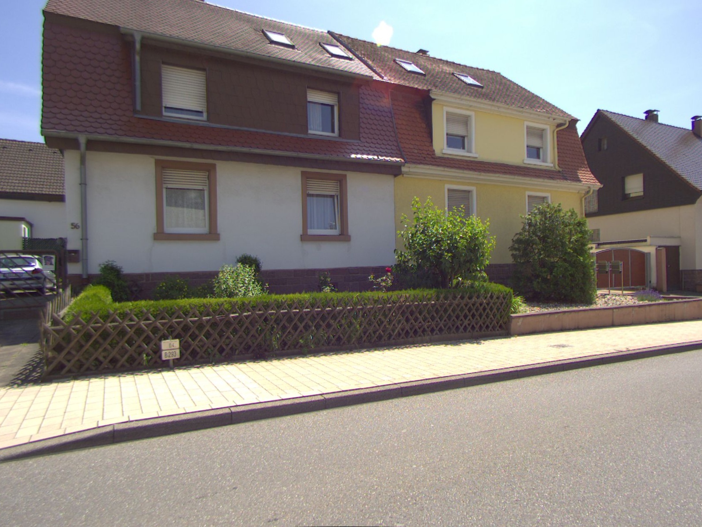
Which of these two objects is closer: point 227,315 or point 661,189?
point 227,315

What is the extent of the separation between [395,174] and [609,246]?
11.3 metres

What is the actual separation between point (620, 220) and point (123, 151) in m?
23.8

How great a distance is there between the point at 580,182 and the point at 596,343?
1015 centimetres

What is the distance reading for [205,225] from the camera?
1057cm

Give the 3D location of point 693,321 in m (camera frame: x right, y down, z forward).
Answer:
(8.78, 1.43, 11.13)

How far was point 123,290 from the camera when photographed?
30.4 ft

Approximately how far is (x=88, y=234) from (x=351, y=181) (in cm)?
660

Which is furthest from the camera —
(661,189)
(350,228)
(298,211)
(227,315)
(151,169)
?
(661,189)

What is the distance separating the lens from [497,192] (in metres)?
14.8

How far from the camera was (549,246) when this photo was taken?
521 inches

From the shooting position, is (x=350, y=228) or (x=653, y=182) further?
(x=653, y=182)

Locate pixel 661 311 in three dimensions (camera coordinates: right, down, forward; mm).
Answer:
(8486, 1264, 11870)

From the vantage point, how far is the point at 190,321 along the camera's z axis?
6112 millimetres

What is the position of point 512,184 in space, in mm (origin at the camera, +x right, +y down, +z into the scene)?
(5643, -2643, 15176)

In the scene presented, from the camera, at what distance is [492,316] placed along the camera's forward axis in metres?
8.85

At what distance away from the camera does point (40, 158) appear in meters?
25.0

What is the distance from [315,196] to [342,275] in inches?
91.3

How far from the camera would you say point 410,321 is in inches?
310

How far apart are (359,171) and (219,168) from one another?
3924 millimetres

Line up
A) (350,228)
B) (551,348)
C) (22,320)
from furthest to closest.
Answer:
(350,228) → (22,320) → (551,348)

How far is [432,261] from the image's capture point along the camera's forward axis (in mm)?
9275

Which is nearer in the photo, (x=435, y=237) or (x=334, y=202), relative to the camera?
(x=435, y=237)
